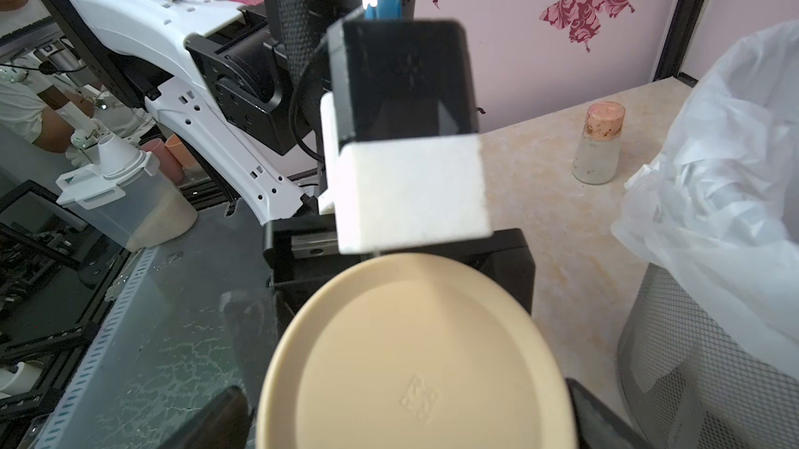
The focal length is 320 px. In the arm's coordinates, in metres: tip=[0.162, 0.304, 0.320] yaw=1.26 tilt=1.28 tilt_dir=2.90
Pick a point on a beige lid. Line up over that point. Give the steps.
Beige lid: at (417, 405)
Spot straight below the gripper: (403, 401)
Gap right in the picture ≈ 0.008 m
Gap up in the picture ≈ -0.007 m
Picture right, in the arm's axes = (cos(yaw), sin(yaw)) = (cos(1.26), sin(1.26)) = (0.306, 0.952)
Picture up, in the arm's axes = (-sin(yaw), cos(yaw)) = (-0.952, 0.306)
Move = gap right × picture right + gap up × picture up = 0.008 × (0.306, 0.952) + (-0.007) × (-0.952, 0.306) = (0.009, 0.005) m
Target = tip + move = (0.162, 0.304) + (0.009, 0.005) = (0.171, 0.309) m
Distance to move = √(0.009² + 0.005²) = 0.010 m
Lined up before moving (within 0.02 m)? 0.010 < 0.02, so yes
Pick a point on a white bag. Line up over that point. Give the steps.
White bag: at (742, 210)
Spot straight below the gripper: (403, 401)
Gap right in the picture ≈ 0.143 m
Gap up in the picture ≈ 0.067 m
Picture right, in the arm's axes = (cos(yaw), sin(yaw)) = (cos(1.26), sin(1.26)) = (0.306, 0.952)
Picture up, in the arm's axes = (-sin(yaw), cos(yaw)) = (-0.952, 0.306)
Move = gap right × picture right + gap up × picture up = 0.143 × (0.306, 0.952) + 0.067 × (-0.952, 0.306) = (-0.020, 0.157) m
Target = tip + move = (0.162, 0.304) + (-0.020, 0.157) = (0.142, 0.461) m
Distance to move = √((-0.020)² + 0.157²) = 0.158 m
Lined up before moving (within 0.02 m)? 0.158 ≥ 0.02, so no
